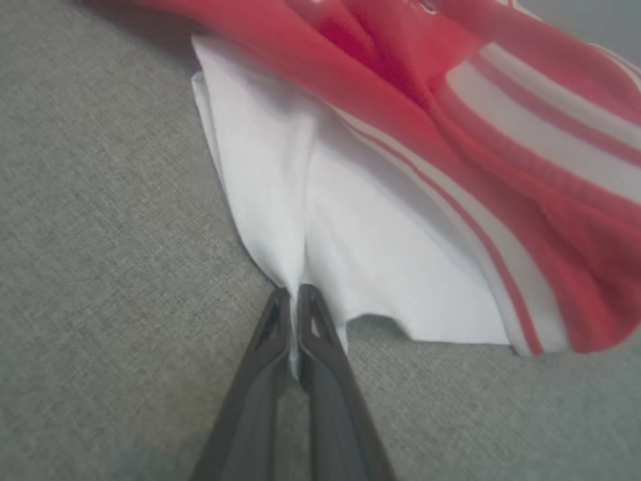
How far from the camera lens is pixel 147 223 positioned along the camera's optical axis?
0.097 m

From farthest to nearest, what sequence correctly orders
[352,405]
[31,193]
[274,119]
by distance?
[274,119], [31,193], [352,405]

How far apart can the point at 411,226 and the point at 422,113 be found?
3.8cm

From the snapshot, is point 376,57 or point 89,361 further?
point 376,57

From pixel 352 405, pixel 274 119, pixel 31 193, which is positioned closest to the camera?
pixel 352 405

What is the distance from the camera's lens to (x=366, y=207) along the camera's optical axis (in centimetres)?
11.7

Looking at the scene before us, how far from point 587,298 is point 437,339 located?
1.94 inches

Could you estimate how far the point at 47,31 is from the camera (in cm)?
12.0

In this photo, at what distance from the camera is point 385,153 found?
0.399 ft

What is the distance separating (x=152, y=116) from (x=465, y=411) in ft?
0.460

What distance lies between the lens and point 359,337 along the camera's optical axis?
0.098m

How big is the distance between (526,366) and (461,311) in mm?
28

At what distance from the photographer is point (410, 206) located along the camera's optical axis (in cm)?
12.1

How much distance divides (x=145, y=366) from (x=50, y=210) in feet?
0.186

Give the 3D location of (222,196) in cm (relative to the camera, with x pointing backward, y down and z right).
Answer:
(-10.7, -1.4, -3.3)

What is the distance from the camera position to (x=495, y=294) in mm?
116

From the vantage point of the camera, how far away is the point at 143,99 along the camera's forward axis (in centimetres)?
11.6

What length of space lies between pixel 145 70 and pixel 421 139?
10.4 cm

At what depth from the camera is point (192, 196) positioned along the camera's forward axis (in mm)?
104

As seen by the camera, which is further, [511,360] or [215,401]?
[511,360]

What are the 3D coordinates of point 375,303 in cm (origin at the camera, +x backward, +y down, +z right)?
(-10.4, 2.0, 1.7)

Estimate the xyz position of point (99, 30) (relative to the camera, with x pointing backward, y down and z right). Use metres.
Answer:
(-0.126, -0.083, -0.087)

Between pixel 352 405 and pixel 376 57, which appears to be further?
pixel 376 57
